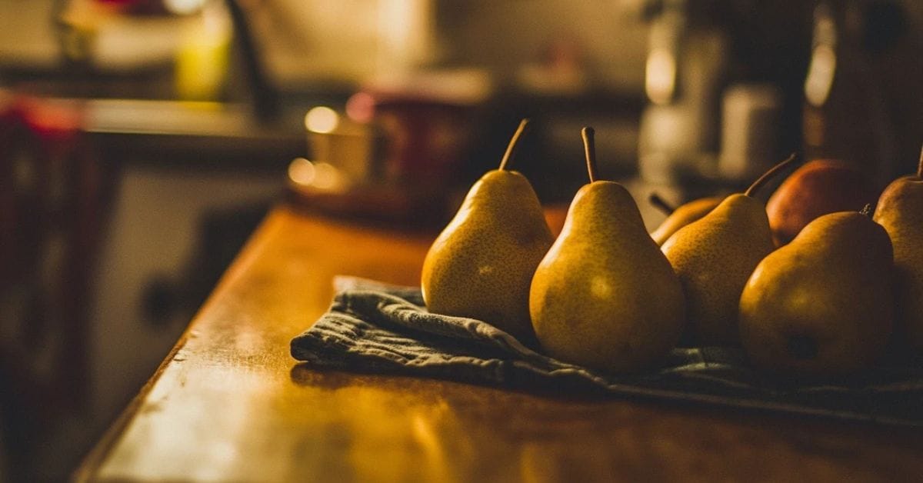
- object width the blurred cup at (749, 130): 5.7 centimetres
- the pear at (604, 284) width estimate: 7.2 centimetres
- the blurred cup at (749, 130) size along longest axis: 9.7 centimetres
- the pear stem at (770, 174) longest dimension: 3.6 centimetres
